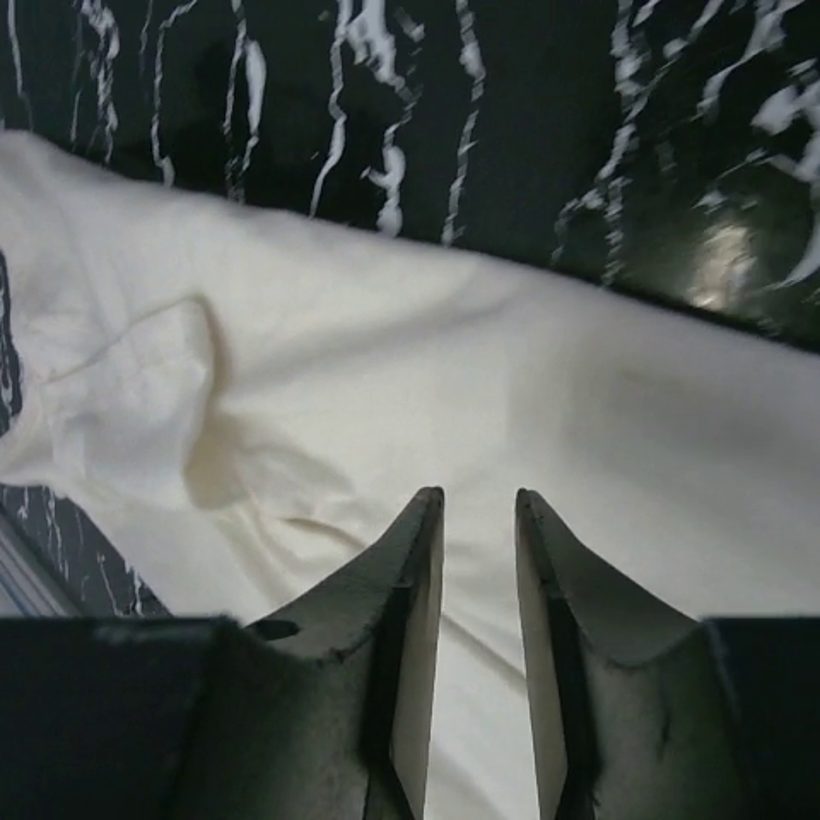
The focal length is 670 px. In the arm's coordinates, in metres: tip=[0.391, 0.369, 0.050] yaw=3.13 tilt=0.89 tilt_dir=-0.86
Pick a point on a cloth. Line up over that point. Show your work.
Cloth: at (248, 380)
Where the gripper would land: (560, 466)
Gap right in the image ≈ -0.117 m
Gap up in the image ≈ 0.012 m
Image right, in the arm's axes = (cos(yaw), sin(yaw)) = (cos(3.13), sin(3.13)) = (-1.000, 0.012)
Image up, in the arm's axes = (-sin(yaw), cos(yaw)) = (-0.012, -1.000)
Move = gap right × image right + gap up × image up = -0.117 × (-1.000, 0.012) + 0.012 × (-0.012, -1.000) = (0.117, -0.013) m
Goal = tip + move = (0.391, 0.369) + (0.117, -0.013) = (0.508, 0.356) m
Distance to move = √(0.117² + (-0.013)²) = 0.118 m
Lined up already (within 0.02 m)? 0.118 ≥ 0.02, so no
